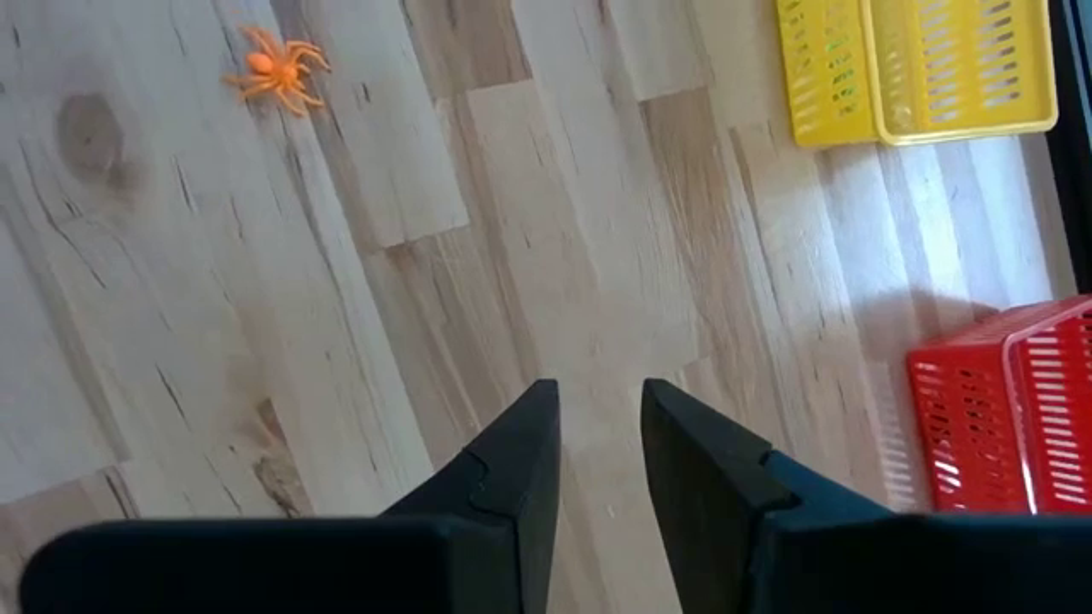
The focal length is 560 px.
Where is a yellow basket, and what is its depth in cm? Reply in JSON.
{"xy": [911, 70], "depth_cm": 29.5}
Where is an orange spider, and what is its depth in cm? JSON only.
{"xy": [275, 62], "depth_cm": 19.1}
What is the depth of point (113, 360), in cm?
17.7
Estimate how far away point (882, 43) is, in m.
0.294
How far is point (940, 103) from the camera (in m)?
0.287
